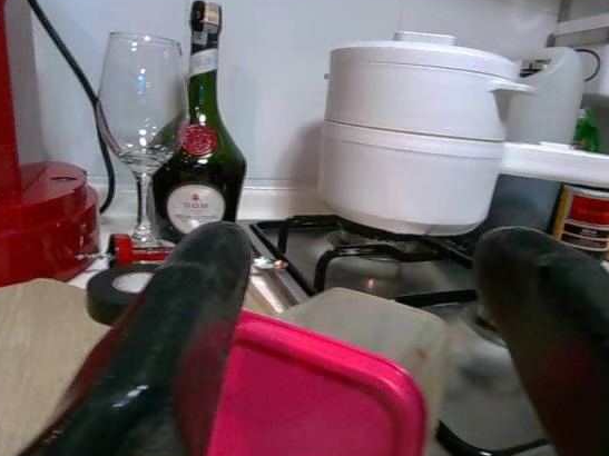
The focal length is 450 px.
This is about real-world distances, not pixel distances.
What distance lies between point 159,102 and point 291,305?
226 millimetres

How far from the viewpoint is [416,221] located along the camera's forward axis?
16.02 inches

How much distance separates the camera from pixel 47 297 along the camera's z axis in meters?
0.303

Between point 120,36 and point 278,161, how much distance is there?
9.53 inches

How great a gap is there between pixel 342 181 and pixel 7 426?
30.8cm

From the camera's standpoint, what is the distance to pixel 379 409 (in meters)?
0.107

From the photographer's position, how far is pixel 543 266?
0.074m

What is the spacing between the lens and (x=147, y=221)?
439 mm

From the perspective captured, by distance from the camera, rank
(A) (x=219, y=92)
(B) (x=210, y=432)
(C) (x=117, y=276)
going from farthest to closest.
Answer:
(A) (x=219, y=92), (C) (x=117, y=276), (B) (x=210, y=432)

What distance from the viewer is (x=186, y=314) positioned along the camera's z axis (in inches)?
2.60

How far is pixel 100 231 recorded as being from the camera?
449mm

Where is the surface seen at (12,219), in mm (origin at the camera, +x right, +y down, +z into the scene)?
(-206, -6, 326)

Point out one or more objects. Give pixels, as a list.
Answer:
- pink lid (303, 412)

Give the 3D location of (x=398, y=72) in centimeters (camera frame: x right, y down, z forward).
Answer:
(8.3, -13.8, 39.0)

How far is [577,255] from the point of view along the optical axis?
0.074 meters

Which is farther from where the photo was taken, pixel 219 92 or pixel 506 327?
pixel 219 92

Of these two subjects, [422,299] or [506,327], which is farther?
[422,299]

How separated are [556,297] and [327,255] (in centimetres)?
31.5
